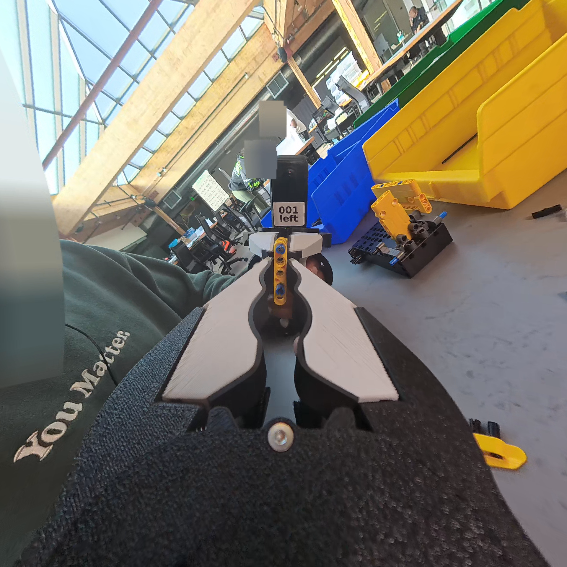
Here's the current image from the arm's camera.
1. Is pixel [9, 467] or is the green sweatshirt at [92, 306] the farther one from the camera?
the green sweatshirt at [92, 306]
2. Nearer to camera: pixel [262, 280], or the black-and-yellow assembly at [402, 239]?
pixel [262, 280]
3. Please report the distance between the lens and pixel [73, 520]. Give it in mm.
43 millimetres
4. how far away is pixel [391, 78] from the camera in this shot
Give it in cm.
332.2 centimetres
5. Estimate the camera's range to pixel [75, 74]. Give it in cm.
438.2 centimetres
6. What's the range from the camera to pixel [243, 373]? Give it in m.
0.069 metres
